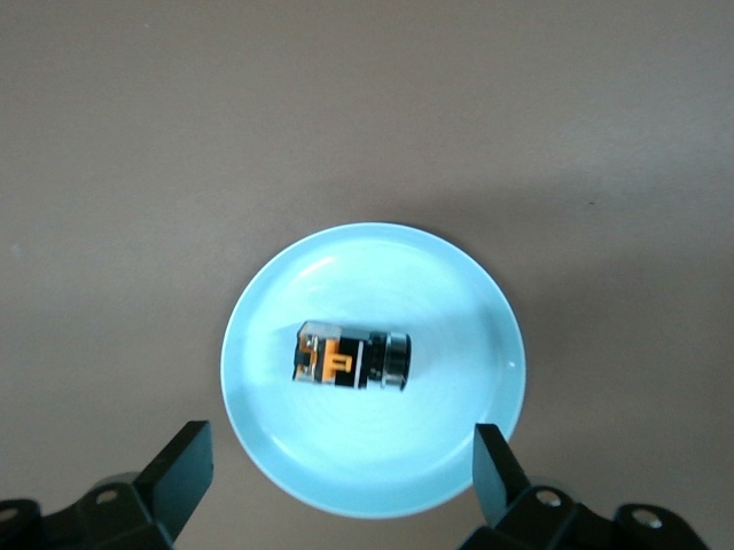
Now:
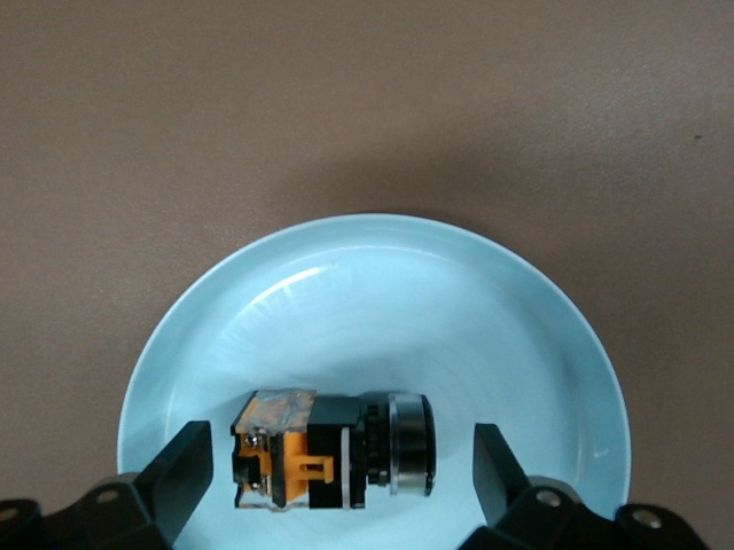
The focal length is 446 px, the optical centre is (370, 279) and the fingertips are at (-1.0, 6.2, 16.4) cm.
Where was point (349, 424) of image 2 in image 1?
[364, 340]
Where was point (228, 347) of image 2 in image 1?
[293, 293]
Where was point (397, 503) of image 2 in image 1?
[383, 392]
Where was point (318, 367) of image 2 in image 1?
[346, 311]
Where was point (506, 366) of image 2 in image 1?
[459, 325]
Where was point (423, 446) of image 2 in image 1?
[403, 362]
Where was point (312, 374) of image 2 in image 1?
[342, 315]
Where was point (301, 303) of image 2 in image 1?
[340, 271]
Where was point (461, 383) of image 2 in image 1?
[431, 332]
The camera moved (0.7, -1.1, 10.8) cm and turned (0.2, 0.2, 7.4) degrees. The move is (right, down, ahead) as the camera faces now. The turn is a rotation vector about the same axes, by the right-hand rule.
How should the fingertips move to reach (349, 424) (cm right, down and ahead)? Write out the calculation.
Same point in image 1: (364, 340)
Lens distortion: small
With the camera's turn undone = (364, 340) rotated by (-0.2, -0.2, -7.4) degrees = (370, 342)
Parallax in y = 342 - 424 = -82 px
Pixels from centre = 342 - 279 = 63 px
Depth = (focal length · move down - pixels from centre · move ahead) / parallax = (446 · (-1.1) - 63 · 10.8) / (-82) = (-490.6 - 680.4) / (-82) = -1171 / (-82) = 14.3 cm
Right of the camera = (x - centre x) · depth / focal length = (349 - 370) · 14.3 / 446 = -0.7 cm
Down from the camera = (y - centre y) · depth / focal length = (424 - 279) · 14.3 / 446 = 4.6 cm
Offset = (right, down, depth) - fingertips = (-0.7, 4.6, 14.3) - (-1.0, 6.2, 16.4) = (0.3, -1.6, -2.1) cm
Would the fingertips close on that exact spot? maybe
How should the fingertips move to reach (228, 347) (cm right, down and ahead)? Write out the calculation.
Same point in image 1: (293, 293)
Lens distortion: small
With the camera's turn undone = (293, 293) rotated by (-0.2, -0.2, -7.4) degrees = (294, 304)
Parallax in x = 294 - 228 = 66 px
Pixels from centre = 294 - 370 = -76 px
Depth = (focal length · move right - pixels from centre · move ahead) / parallax = (446 · 0.7 - (-76) · 10.8) / 66 = (312.2 - (-820.8)) / 66 = 1133 / 66 = 17.2 cm
Right of the camera = (x - centre x) · depth / focal length = (228 - 370) · 17.2 / 446 = -5.5 cm
Down from the camera = (y - centre y) · depth / focal length = (347 - 279) · 17.2 / 446 = 2.6 cm
Offset = (right, down, depth) - fingertips = (-5.5, 2.6, 17.2) - (-1.0, 6.2, 16.4) = (-4.5, -3.6, 0.8) cm
Would the fingertips close on that exact spot? no
